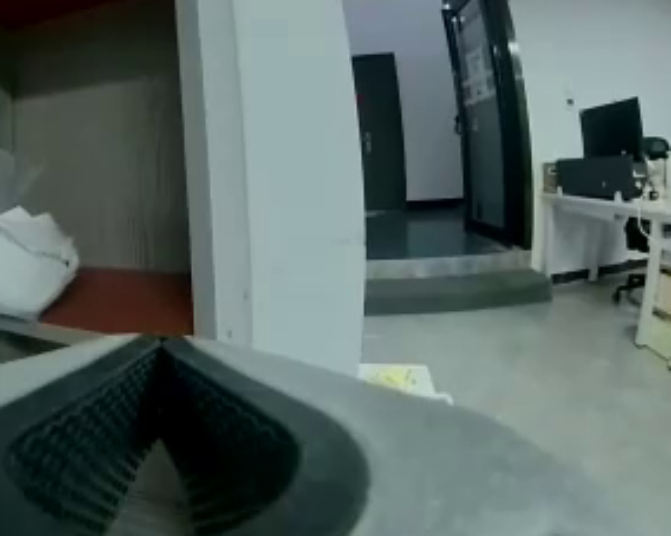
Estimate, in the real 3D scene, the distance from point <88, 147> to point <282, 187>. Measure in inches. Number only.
7.2

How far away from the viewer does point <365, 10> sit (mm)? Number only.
3151

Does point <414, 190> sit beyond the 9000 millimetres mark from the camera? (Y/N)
N

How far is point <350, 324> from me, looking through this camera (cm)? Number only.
32.2

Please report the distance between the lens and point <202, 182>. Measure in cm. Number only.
15.4

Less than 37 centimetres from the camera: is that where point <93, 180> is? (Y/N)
Y

